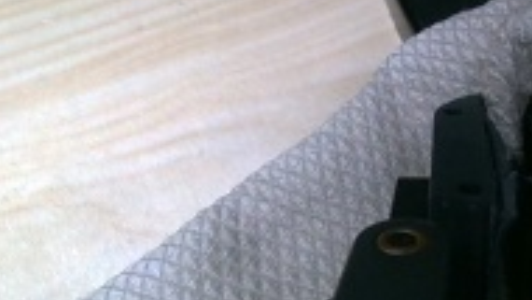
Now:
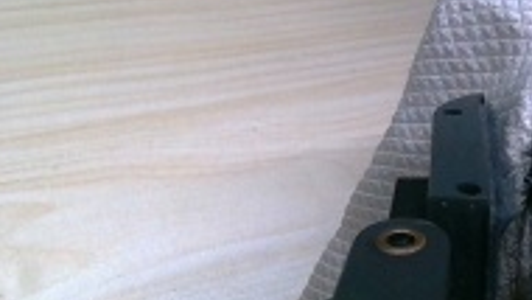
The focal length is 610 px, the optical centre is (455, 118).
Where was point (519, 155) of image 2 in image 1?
moved
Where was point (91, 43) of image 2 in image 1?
out of view
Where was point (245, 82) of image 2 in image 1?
out of view
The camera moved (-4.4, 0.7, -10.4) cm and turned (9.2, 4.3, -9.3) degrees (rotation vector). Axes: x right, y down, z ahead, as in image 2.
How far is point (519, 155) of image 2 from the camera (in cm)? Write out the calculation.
Match in image 1: it moved, so can't triangulate
Depth ~ 10.2 cm
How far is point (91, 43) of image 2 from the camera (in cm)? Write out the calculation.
Match in image 1: out of view, so can't triangulate
Depth ~ 23.8 cm
